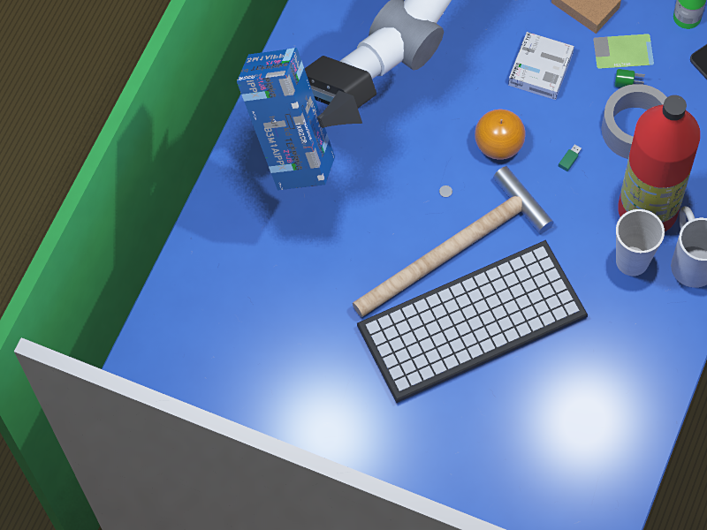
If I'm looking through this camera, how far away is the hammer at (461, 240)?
Estimated at 2.80 meters.
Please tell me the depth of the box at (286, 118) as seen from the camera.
It's about 2.62 meters away.
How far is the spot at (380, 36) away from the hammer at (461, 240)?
I'd say 0.32 meters.
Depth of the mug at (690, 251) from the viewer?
Somewhere near 2.81 meters.
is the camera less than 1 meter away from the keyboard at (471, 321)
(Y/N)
N.
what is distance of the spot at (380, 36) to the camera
Roughly 2.71 meters from the viewpoint.
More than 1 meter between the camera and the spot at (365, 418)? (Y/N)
Y.
